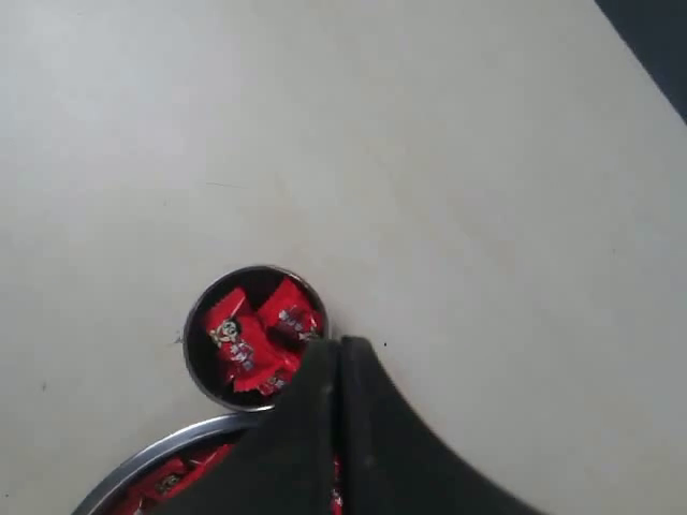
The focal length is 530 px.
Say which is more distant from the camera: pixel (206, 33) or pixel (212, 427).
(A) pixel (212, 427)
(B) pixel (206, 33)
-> B
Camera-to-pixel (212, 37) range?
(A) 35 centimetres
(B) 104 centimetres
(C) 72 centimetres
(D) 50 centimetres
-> A
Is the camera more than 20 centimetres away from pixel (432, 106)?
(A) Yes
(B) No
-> A
